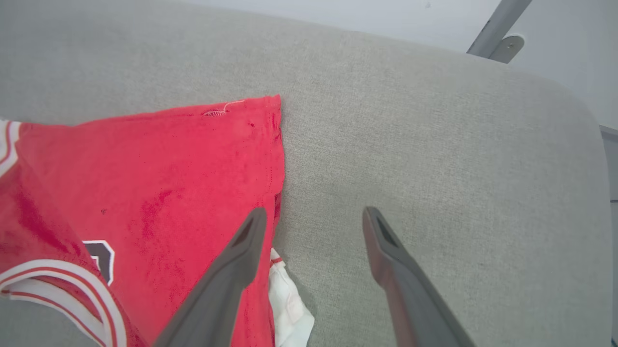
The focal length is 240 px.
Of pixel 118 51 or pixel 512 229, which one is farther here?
pixel 118 51

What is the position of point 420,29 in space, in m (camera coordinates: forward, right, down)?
(0.431, 0.207, -0.263)

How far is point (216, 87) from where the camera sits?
0.285m

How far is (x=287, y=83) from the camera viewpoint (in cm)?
27.9

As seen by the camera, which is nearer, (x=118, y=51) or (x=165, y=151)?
(x=165, y=151)

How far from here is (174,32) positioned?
325mm

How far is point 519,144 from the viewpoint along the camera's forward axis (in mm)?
250

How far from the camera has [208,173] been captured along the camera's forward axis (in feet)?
0.776

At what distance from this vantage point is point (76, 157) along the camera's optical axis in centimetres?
24.3

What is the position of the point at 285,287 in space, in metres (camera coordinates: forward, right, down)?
(0.207, -0.020, 0.101)

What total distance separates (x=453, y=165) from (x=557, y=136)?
5.41 inches

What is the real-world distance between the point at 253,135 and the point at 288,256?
0.408ft

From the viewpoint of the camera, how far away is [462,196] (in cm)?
23.1

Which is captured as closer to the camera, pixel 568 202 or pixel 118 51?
pixel 568 202

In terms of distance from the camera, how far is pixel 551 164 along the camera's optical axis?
244mm

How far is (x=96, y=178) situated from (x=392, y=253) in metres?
0.282

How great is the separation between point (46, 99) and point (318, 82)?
36.4cm

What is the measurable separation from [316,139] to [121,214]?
0.655 ft

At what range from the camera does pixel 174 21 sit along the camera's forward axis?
1.090 ft

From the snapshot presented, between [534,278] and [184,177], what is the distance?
347 mm

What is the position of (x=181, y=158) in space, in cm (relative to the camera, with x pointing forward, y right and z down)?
(24.4, -13.1, -1.4)
